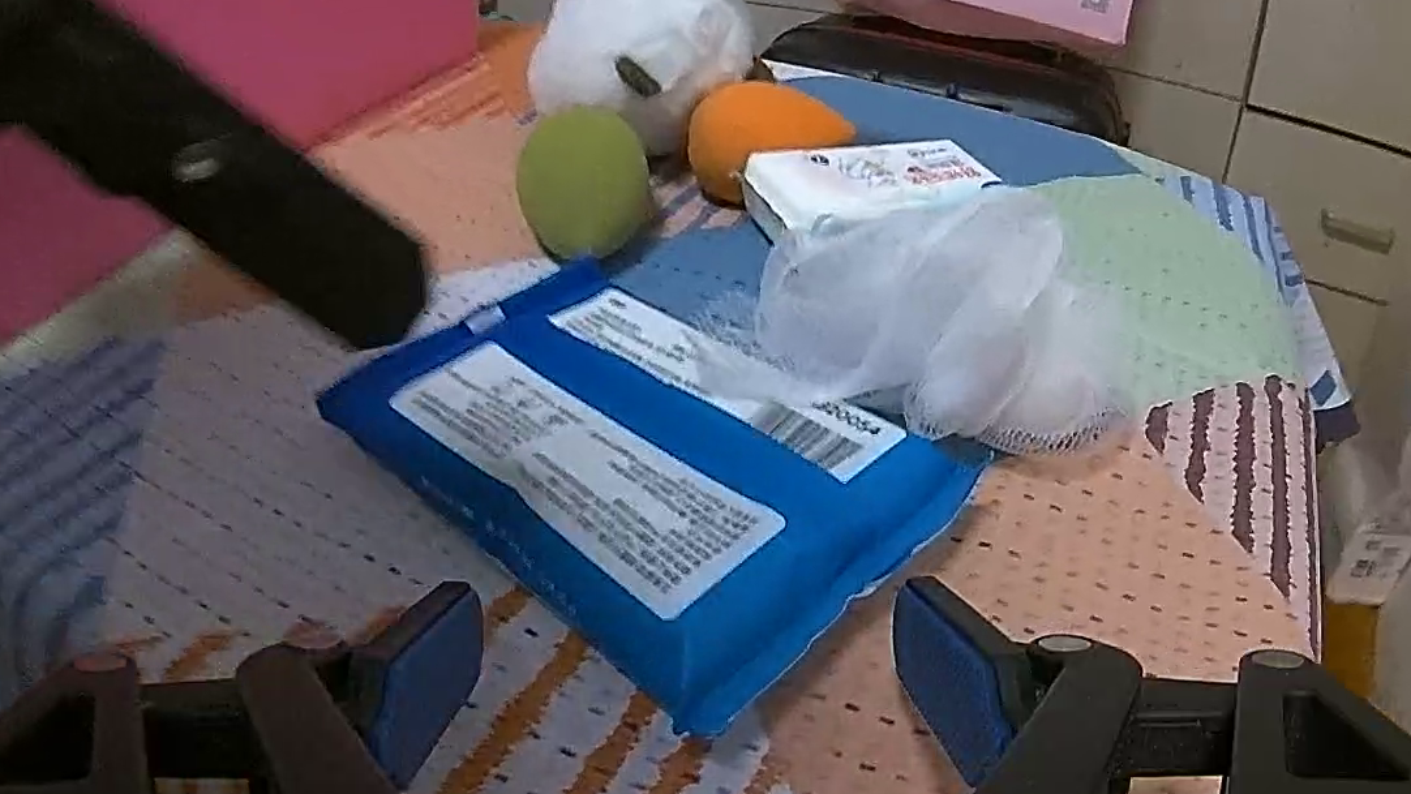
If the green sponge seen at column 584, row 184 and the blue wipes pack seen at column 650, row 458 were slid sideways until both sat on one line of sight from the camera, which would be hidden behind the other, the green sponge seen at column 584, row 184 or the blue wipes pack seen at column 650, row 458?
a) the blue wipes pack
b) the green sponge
b
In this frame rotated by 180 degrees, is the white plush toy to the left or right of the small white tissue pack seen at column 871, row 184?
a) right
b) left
a
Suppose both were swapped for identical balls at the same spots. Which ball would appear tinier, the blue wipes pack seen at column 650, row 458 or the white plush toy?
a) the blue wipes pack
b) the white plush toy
b
